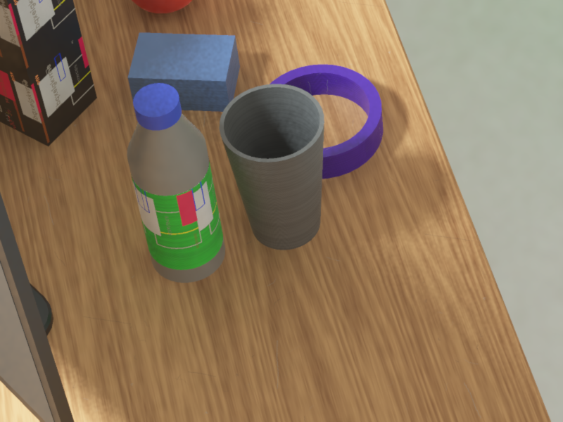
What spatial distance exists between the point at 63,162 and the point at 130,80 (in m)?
0.079

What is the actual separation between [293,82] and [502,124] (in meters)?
0.953

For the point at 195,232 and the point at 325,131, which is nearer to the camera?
the point at 195,232

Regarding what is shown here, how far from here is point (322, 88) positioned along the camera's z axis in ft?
4.612

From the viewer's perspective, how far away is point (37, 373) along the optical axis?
1.046 metres

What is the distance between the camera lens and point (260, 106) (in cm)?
128.2

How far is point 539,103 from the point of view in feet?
7.632

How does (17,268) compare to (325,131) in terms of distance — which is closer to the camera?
(17,268)

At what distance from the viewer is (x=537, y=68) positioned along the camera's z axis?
236.4 cm

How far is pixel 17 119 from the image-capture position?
4.597 feet

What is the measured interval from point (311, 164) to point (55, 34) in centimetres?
23.1

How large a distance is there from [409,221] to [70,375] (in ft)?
0.868

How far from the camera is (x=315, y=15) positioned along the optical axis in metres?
1.466

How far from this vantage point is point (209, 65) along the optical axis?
1.393 metres

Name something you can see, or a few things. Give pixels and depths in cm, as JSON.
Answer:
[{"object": "block", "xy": [188, 67], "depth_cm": 139.4}, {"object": "cup", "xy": [282, 181], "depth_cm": 124.8}]

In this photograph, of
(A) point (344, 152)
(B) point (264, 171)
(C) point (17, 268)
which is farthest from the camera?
(A) point (344, 152)

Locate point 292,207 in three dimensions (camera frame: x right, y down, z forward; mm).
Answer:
(8, -3, 1275)

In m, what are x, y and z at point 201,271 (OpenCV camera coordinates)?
(-0.056, 0.043, 1.301)
